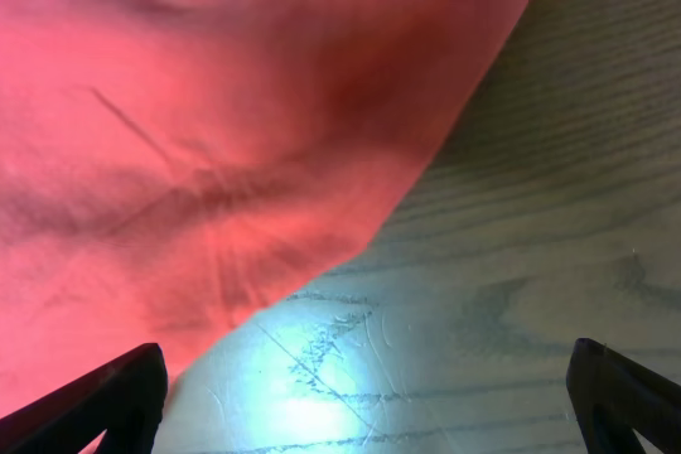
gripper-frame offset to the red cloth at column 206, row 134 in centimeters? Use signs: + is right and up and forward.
(-7.4, 3.0, 12.0)

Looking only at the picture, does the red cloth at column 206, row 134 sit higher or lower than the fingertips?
higher

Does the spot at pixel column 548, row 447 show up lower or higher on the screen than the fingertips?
lower

